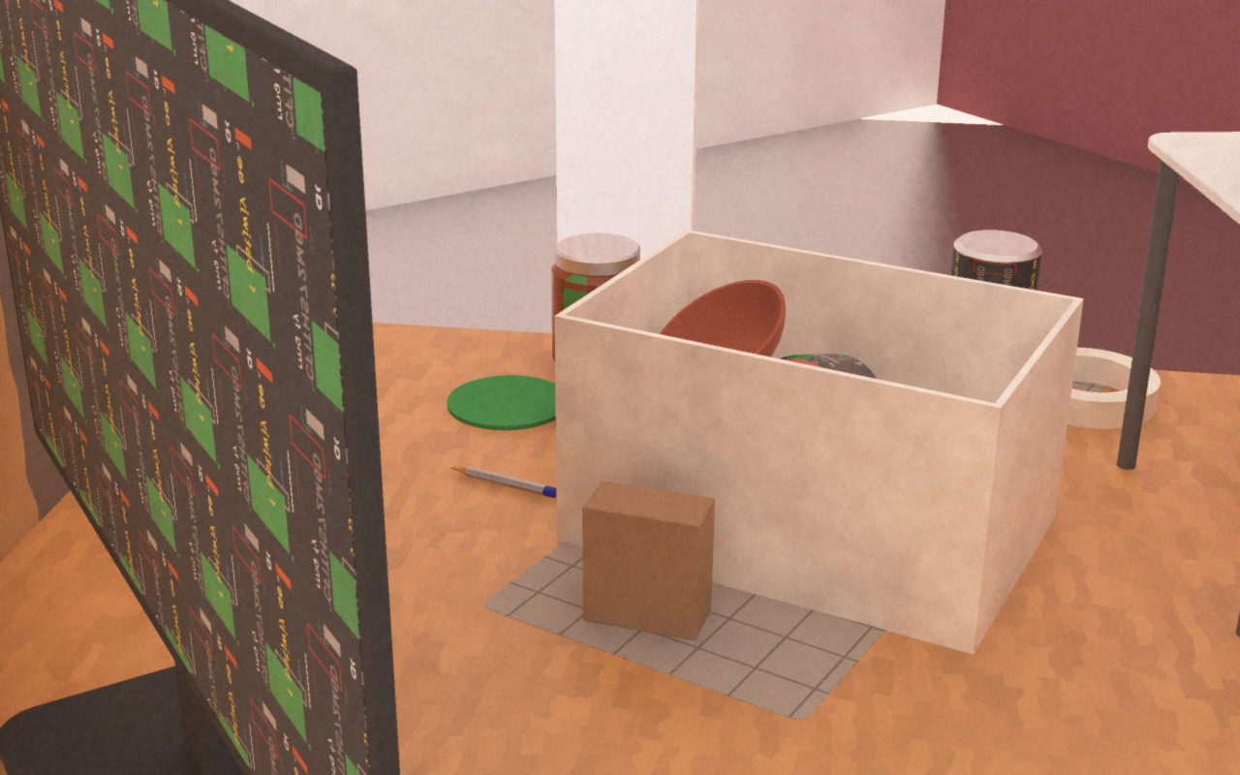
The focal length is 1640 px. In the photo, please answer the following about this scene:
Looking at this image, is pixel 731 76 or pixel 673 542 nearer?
pixel 673 542

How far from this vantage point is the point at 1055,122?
544.8cm

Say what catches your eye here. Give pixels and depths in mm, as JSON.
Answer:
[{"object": "coaster", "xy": [504, 402], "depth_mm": 1356}]

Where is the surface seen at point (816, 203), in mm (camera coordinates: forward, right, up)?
(4839, 577, 540)

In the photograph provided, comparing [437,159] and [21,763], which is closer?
[21,763]

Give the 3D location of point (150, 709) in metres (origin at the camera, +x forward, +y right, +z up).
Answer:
(0.954, -0.272, -0.187)

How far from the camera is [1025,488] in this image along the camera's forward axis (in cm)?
107.1

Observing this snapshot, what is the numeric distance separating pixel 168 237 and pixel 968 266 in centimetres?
85.6

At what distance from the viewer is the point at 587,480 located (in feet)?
3.685

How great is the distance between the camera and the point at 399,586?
3.604 ft

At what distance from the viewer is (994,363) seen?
1.163 metres

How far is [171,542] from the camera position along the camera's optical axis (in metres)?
0.796

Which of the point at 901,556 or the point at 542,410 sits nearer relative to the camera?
the point at 901,556

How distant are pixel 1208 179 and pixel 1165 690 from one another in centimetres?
33.7

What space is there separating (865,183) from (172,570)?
438.5 centimetres

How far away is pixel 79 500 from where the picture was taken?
999 mm

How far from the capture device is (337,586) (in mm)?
576

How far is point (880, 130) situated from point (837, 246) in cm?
121.9
